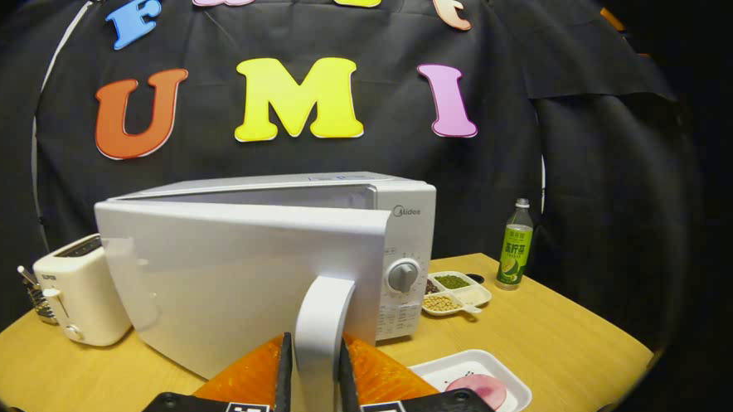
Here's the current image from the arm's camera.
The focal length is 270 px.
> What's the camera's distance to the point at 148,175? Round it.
50 centimetres.
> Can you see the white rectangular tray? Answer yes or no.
Yes.
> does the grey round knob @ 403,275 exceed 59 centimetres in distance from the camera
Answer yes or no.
No.
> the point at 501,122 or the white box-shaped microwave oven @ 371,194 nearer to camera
The white box-shaped microwave oven @ 371,194.
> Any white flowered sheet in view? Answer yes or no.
No.
